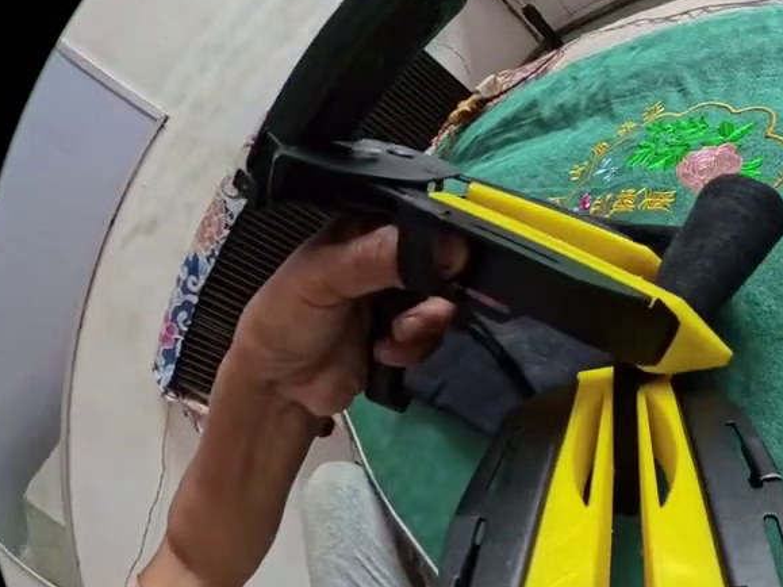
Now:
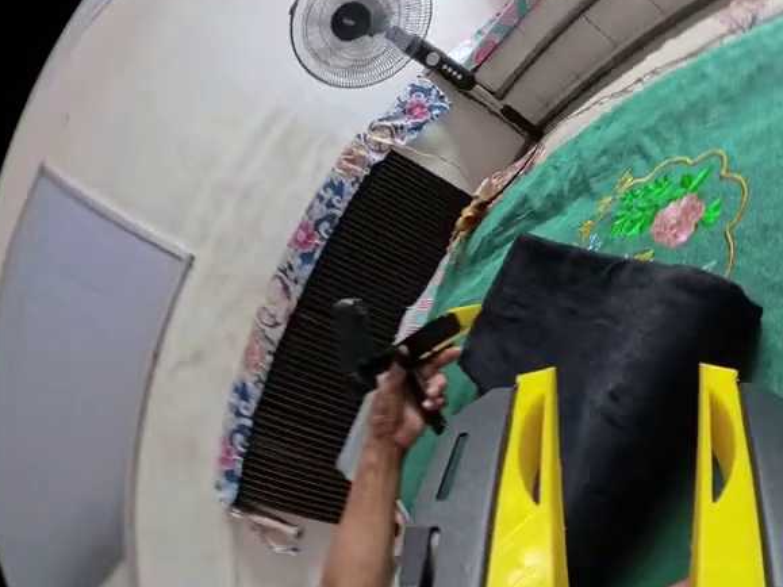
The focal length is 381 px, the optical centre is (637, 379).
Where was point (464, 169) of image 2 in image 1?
[468, 61]
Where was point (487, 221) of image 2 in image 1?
[484, 118]
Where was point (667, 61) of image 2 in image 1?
[721, 2]
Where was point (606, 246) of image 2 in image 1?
[621, 174]
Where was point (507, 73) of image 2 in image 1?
out of view
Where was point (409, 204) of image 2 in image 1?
[401, 88]
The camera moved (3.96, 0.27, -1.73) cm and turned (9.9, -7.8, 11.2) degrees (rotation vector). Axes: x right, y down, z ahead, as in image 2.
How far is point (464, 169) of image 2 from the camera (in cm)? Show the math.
In image 1: (468, 61)
Lens distortion: too large to triangulate
Depth ≈ 146.0 cm
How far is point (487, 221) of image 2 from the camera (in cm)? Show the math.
In image 1: (484, 118)
Lens distortion: too large to triangulate
Depth ≈ 95.2 cm
